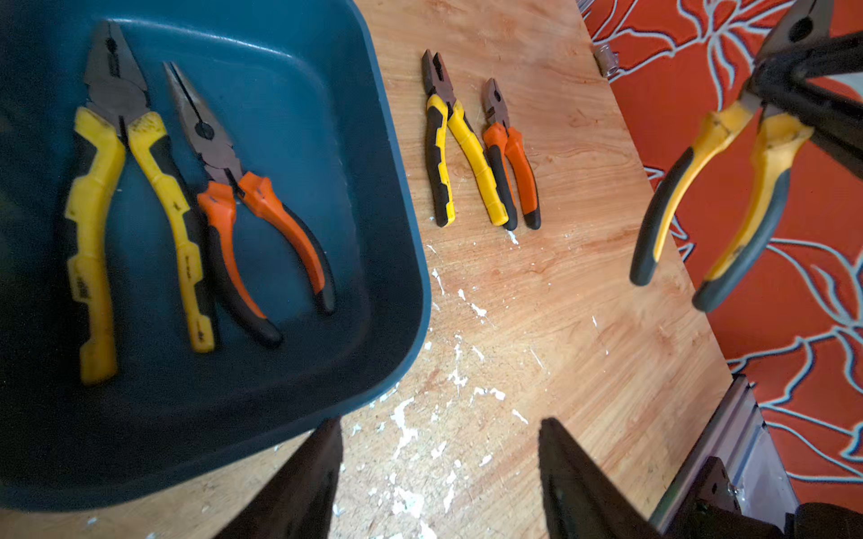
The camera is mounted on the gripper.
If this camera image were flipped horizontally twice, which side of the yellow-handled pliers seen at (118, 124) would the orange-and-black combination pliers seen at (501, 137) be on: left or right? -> right
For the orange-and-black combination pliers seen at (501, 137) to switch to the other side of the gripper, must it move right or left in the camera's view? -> left
